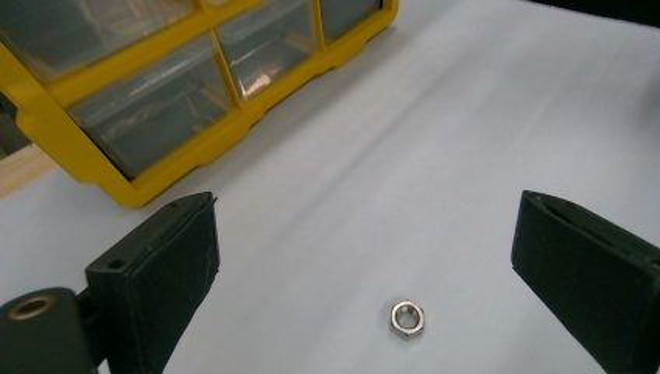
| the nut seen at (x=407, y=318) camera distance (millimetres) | 225 |
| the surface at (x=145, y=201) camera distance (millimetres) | 290 |
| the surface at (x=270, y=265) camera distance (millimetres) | 257 |
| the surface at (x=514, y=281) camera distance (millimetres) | 235 |
